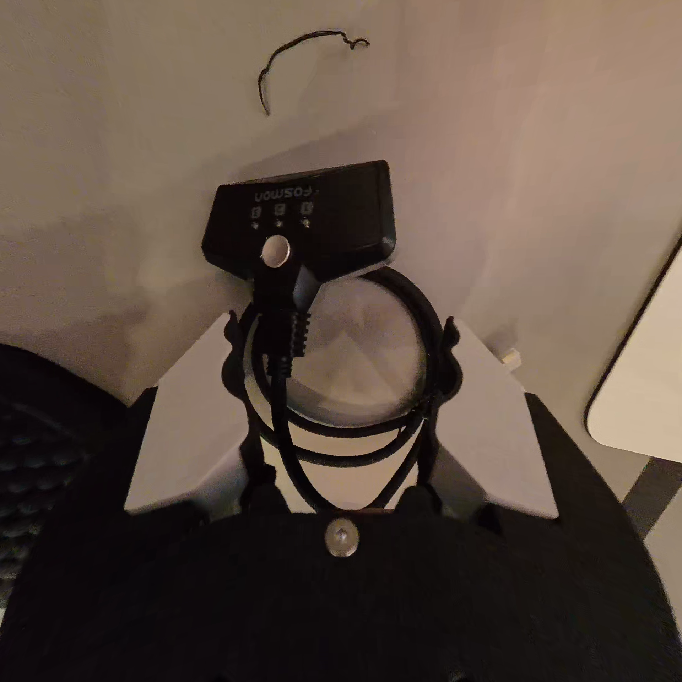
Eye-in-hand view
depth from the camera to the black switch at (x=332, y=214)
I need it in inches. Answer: 4.6 inches
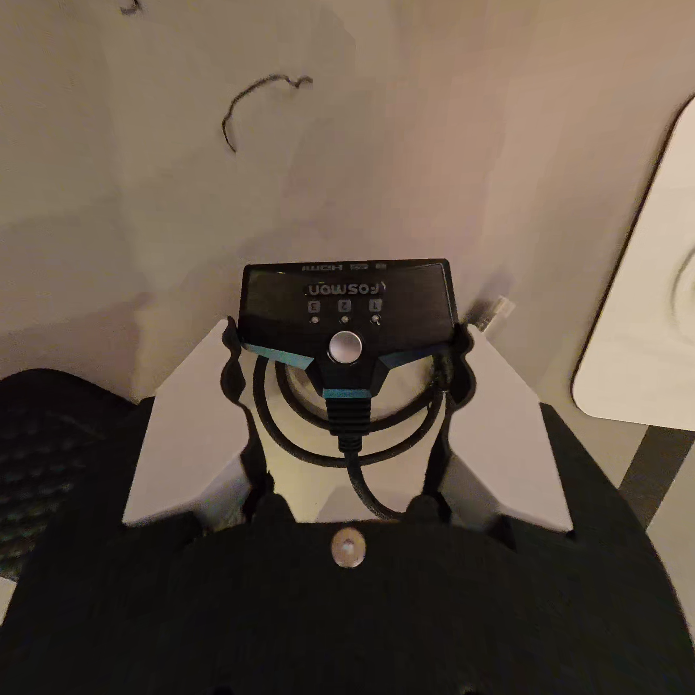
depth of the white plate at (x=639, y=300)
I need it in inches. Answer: 8.2 inches
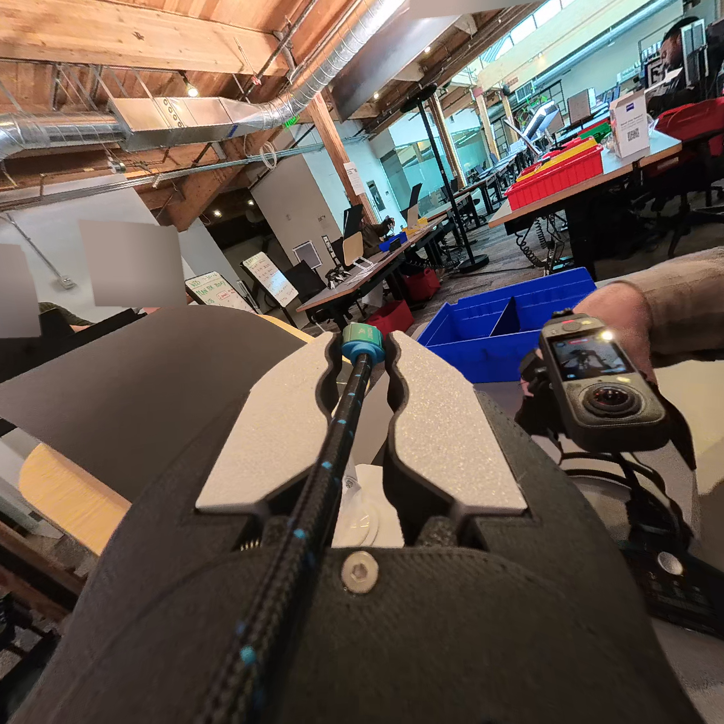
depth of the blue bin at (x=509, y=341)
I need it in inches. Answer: 19.1 inches
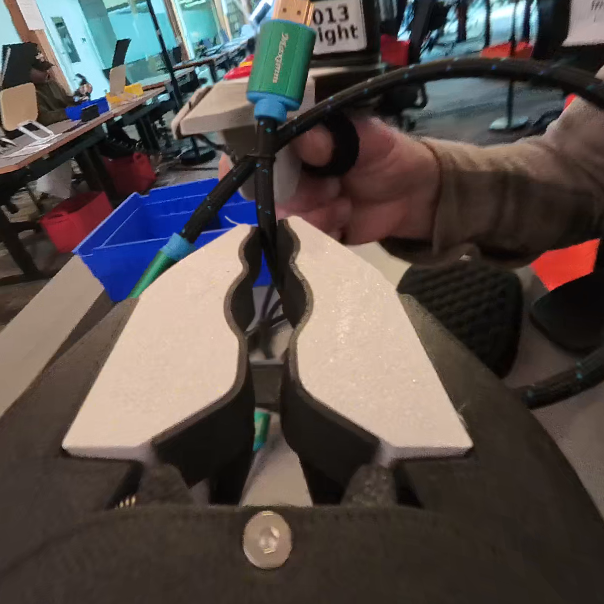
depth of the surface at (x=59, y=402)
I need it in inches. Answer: 2.7 inches
